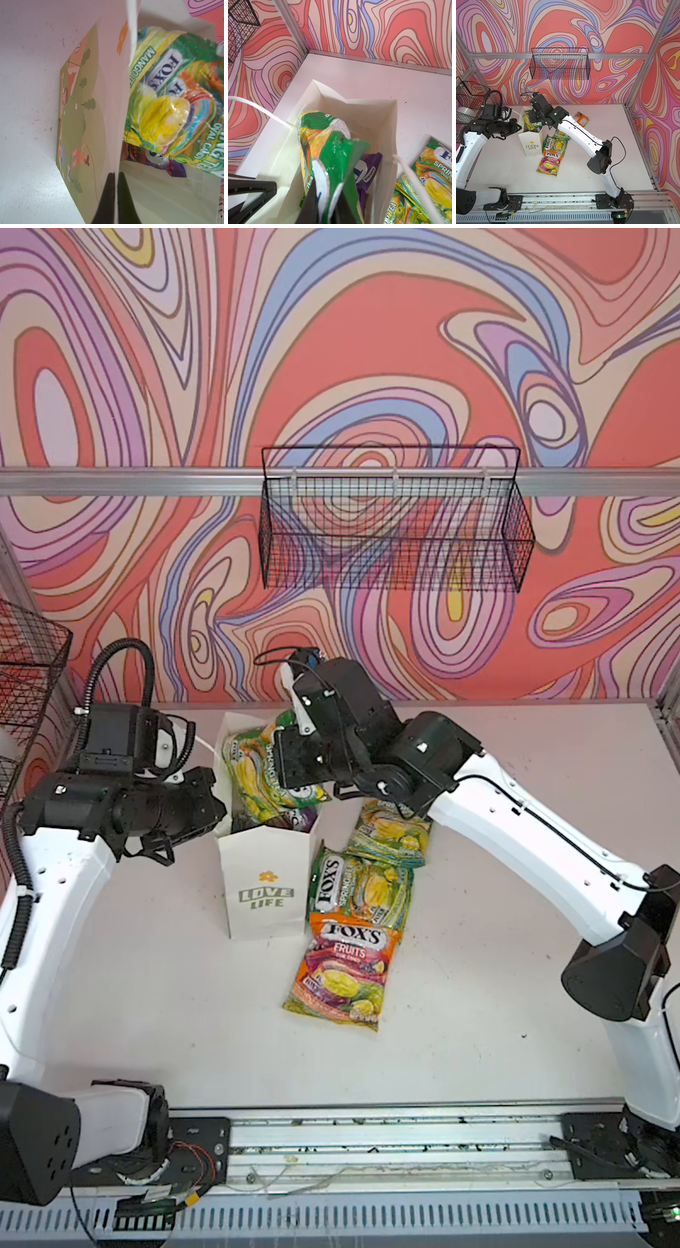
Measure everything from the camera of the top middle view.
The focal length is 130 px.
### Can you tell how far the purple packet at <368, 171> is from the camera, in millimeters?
180 mm

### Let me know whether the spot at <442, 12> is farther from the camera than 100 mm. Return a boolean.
true

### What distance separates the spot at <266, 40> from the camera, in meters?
0.468 m

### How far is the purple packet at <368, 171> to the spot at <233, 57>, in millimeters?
517 mm

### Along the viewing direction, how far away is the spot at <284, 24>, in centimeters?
51.6 cm

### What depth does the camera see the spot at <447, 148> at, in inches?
13.8 in

